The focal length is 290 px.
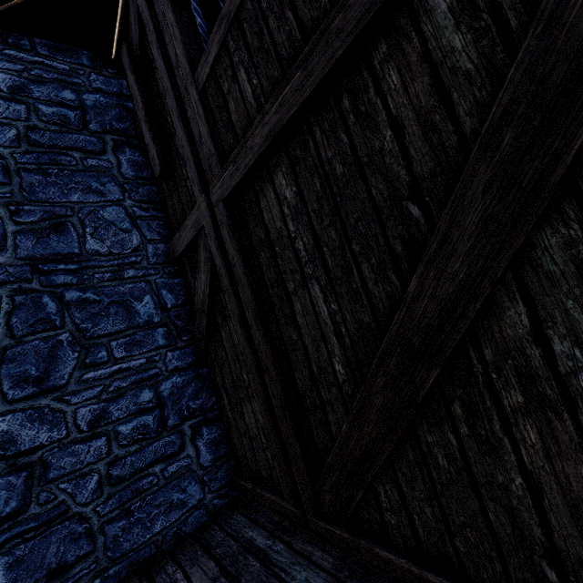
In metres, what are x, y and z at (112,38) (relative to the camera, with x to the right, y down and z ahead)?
(-2.33, -3.29, 3.79)

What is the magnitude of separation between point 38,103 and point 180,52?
2020 millimetres

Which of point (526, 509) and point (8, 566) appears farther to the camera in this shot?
point (8, 566)

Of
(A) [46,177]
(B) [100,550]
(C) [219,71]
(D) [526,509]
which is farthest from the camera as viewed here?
(A) [46,177]

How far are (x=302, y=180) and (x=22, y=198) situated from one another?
3.06 m

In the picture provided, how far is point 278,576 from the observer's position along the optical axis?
2.21 m

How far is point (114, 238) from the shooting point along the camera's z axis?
3400mm

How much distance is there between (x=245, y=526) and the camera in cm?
289

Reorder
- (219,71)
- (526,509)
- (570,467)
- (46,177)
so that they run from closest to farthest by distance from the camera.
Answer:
(570,467) < (526,509) < (219,71) < (46,177)

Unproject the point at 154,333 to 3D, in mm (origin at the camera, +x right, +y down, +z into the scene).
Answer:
(-1589, 491, 3379)

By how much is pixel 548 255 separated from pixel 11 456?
3.89 m

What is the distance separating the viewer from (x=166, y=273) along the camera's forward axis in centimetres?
364

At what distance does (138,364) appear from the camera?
10.5 feet

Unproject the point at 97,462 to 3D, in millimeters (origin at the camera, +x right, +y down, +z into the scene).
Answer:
(-1853, 1627, 2777)

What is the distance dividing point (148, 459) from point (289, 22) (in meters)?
3.85

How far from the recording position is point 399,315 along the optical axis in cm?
144

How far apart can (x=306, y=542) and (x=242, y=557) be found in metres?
0.57

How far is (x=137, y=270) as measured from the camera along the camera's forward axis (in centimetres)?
345

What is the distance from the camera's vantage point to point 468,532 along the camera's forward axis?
4.72 ft

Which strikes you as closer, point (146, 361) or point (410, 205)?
point (410, 205)

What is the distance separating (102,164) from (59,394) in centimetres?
265

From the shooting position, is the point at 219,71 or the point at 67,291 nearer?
the point at 219,71

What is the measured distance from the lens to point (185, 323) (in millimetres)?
3619
